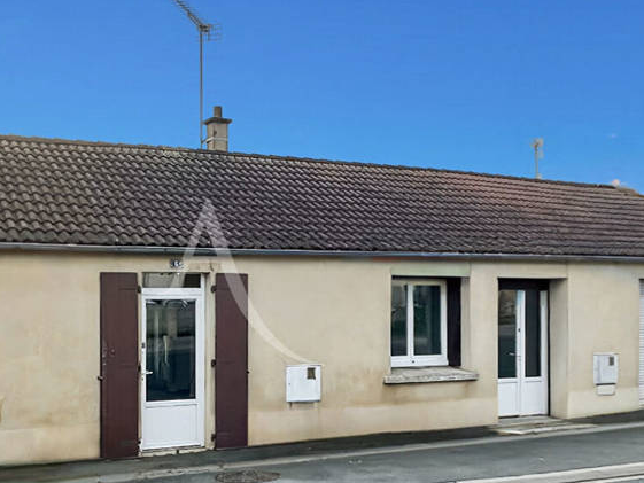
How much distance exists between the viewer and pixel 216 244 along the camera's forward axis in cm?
1064

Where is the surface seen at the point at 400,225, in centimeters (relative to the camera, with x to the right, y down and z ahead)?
(120, -24, 1262)

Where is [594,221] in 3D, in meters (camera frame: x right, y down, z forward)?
(4.92, -0.33, 15.12)

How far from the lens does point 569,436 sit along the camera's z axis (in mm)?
11825

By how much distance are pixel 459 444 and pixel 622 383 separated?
4086 millimetres

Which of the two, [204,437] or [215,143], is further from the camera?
[215,143]

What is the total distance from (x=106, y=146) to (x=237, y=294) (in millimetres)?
4076

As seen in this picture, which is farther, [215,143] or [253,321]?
[215,143]

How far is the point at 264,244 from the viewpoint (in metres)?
10.9

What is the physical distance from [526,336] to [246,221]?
523 centimetres

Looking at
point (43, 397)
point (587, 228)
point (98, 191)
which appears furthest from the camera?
point (587, 228)

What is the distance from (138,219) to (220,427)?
303 cm

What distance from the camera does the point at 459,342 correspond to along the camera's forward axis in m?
12.6

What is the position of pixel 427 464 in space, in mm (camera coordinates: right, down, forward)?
(1277, 2722, 9748)

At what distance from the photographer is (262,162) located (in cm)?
1423

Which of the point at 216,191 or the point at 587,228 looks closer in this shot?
the point at 216,191

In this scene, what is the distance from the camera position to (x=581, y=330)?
13334 mm

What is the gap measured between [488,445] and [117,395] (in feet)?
16.8

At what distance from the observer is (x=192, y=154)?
1377 centimetres

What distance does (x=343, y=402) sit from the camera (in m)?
11.4

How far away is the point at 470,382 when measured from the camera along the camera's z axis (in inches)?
487

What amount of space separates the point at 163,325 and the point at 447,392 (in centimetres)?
451

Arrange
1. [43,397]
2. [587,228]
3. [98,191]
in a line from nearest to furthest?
1. [43,397]
2. [98,191]
3. [587,228]
